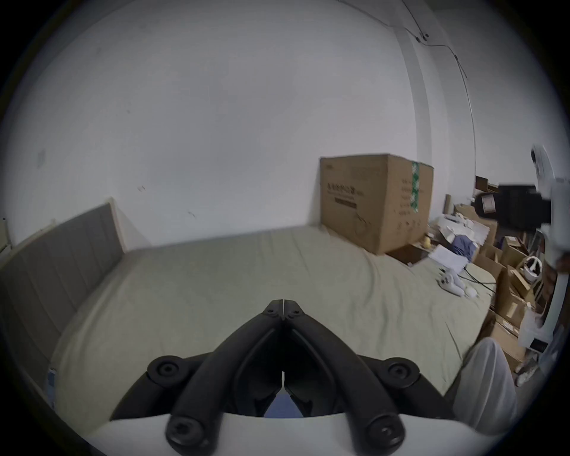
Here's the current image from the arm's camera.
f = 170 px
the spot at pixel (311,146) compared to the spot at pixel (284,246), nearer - The spot at pixel (284,246)
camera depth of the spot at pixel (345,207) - 989 mm
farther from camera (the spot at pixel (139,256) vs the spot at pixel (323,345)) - The spot at pixel (139,256)
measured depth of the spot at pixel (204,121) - 824 mm
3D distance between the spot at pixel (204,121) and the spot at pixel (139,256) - 922 mm
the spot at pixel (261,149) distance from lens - 1007 mm
